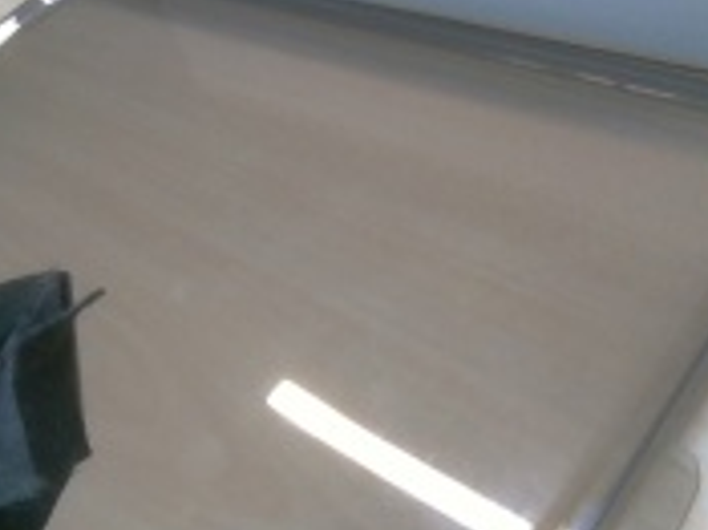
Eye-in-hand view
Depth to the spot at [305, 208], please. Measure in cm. 25.2
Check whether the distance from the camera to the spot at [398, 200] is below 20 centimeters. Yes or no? no
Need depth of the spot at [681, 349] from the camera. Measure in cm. 19.4
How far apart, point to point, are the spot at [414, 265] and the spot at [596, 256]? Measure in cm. 4.5
